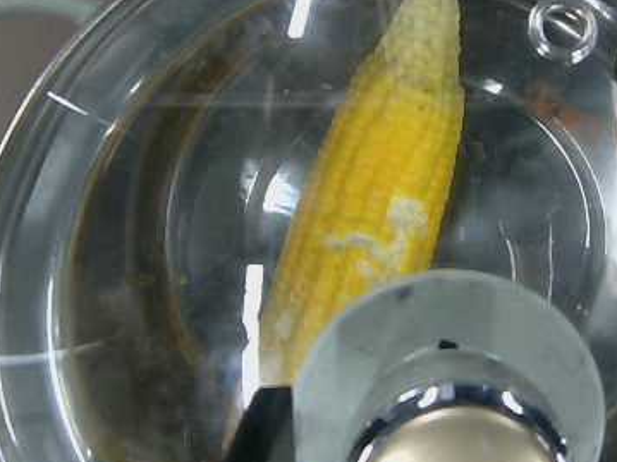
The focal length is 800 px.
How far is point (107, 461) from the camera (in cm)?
21.7
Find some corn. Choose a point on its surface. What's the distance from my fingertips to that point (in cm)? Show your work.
Where the fingertips would meet: at (462, 418), depth ≈ 16.0 cm
Corn: at (368, 217), depth ≈ 23.8 cm
Ahead = object depth - fingertip depth = 23.8 - 16.0 = 7.8 cm
Right of the fingertips ≈ -2.2 cm
Down from the fingertips ≈ -3.2 cm
Straight-line distance = √(ahead² + right² + down²) = √(7.8² + (-2.2)² + (-3.2)²) = 8.7 cm
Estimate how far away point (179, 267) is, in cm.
23.9
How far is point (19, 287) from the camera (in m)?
0.203
